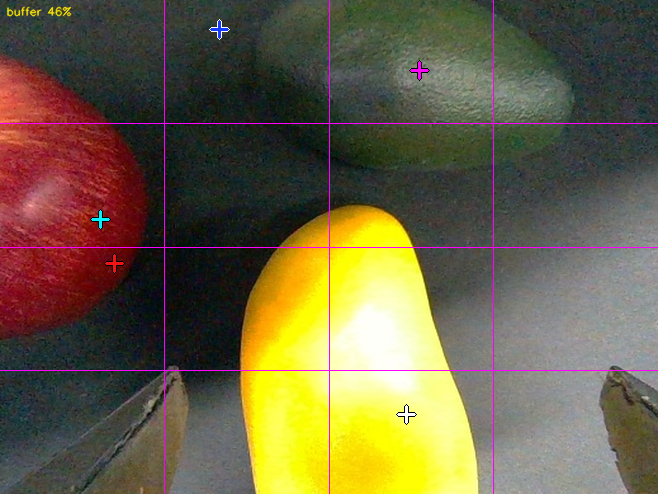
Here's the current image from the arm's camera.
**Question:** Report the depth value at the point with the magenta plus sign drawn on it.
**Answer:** 137 millimeters

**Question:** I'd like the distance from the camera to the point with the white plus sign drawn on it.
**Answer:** 121 millimeters

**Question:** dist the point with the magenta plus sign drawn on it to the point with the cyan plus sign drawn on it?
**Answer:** 92 millimeters

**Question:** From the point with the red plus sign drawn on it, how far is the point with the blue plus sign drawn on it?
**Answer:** 107 millimeters

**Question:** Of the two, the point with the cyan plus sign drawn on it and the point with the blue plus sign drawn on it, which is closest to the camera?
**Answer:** the point with the cyan plus sign drawn on it

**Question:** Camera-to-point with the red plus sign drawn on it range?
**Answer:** 140 millimeters

